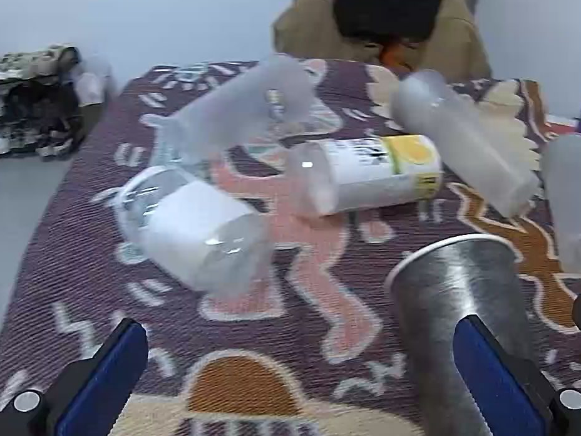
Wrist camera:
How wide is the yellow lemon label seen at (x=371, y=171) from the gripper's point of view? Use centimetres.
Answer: 6.0 centimetres
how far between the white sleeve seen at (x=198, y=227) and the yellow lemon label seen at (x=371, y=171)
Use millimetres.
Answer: 147 millimetres
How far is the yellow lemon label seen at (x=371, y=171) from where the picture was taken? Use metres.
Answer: 0.307 metres
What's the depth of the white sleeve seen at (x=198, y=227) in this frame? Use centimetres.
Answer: 23.5 centimetres
